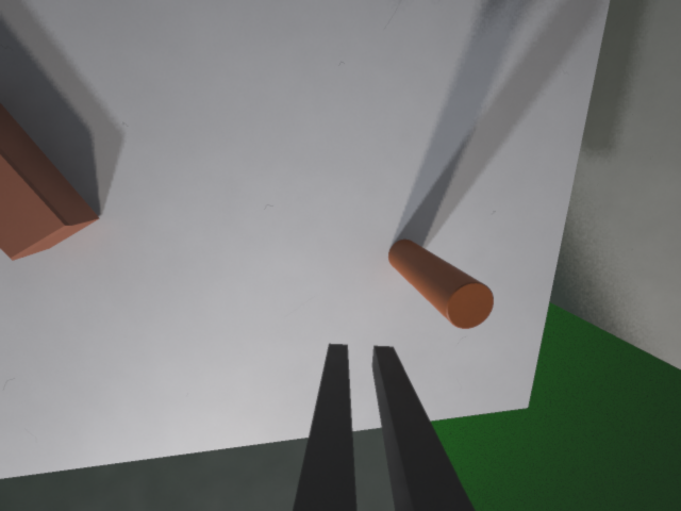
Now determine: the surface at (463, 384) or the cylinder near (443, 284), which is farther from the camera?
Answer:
The surface at (463, 384).
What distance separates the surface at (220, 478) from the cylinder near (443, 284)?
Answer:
59.2 centimeters.
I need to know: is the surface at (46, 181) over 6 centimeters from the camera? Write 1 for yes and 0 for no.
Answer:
1
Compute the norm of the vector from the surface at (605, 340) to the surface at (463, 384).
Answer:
152.4 centimeters.
